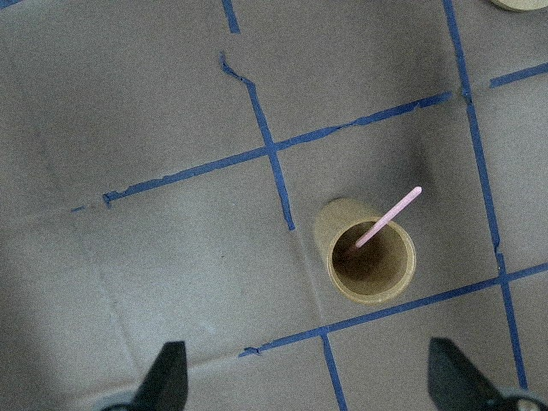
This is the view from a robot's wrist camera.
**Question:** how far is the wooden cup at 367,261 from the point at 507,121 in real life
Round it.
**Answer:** ~23 centimetres.

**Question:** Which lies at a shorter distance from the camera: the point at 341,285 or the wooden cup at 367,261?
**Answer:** The point at 341,285.

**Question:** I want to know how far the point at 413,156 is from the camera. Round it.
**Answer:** ~47 centimetres.

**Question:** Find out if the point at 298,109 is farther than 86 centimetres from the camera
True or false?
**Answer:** False.

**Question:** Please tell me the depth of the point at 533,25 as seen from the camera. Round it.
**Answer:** ~45 centimetres.

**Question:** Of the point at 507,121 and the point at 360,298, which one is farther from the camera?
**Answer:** The point at 507,121.

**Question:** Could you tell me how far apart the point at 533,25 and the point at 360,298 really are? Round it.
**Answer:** ~37 centimetres.

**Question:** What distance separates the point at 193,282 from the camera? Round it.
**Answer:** ~49 centimetres.

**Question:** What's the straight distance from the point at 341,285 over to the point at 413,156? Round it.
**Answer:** ~20 centimetres.

